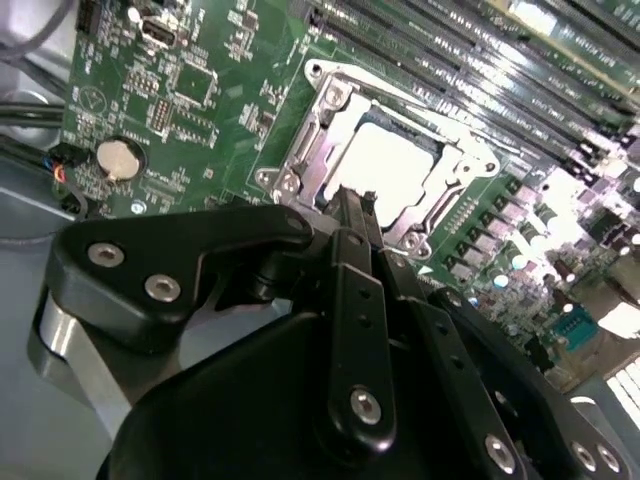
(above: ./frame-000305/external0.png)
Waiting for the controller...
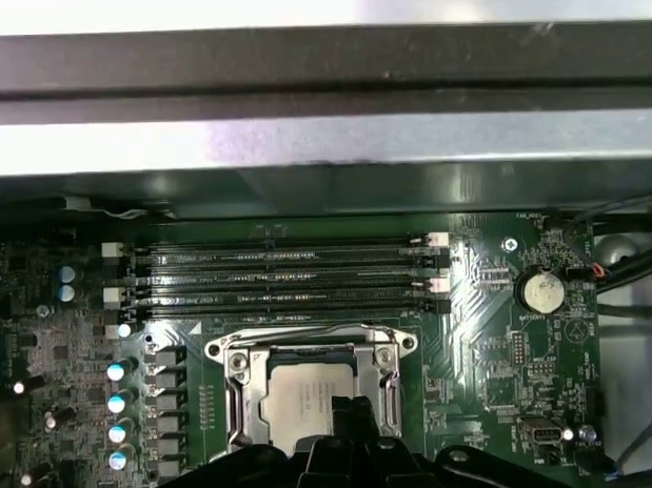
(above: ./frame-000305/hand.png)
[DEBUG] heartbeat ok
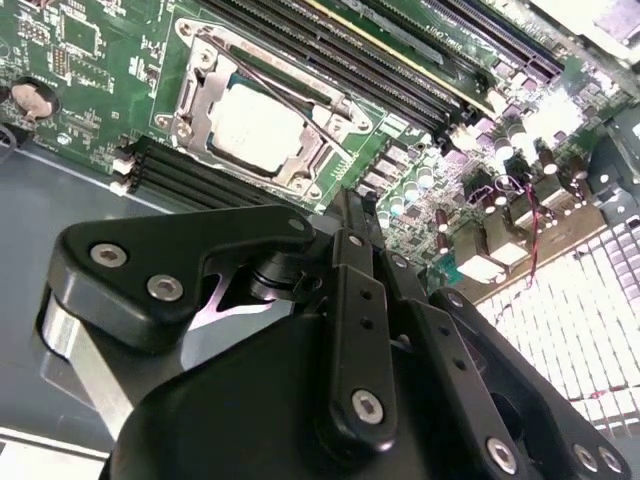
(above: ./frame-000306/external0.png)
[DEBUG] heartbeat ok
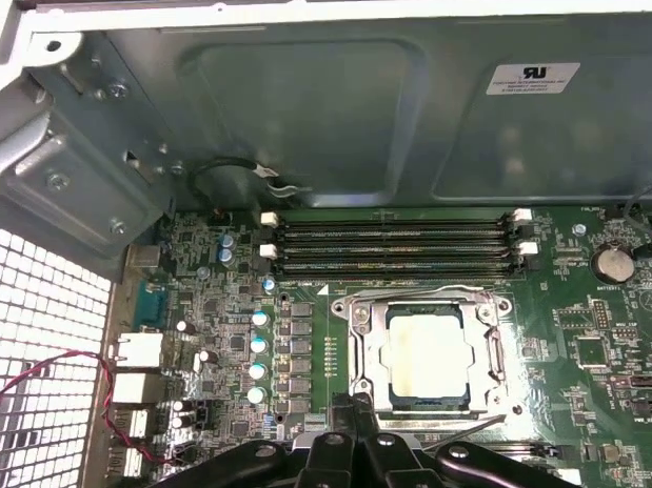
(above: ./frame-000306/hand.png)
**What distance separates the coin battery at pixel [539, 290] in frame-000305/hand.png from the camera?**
approx. 19.9 centimeters

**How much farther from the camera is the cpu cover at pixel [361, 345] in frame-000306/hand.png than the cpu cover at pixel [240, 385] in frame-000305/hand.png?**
3.0 centimeters

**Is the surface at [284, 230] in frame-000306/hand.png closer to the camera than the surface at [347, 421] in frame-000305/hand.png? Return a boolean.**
false

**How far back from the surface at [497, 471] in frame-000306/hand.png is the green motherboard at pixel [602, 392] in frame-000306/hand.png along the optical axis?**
approx. 12.0 centimeters

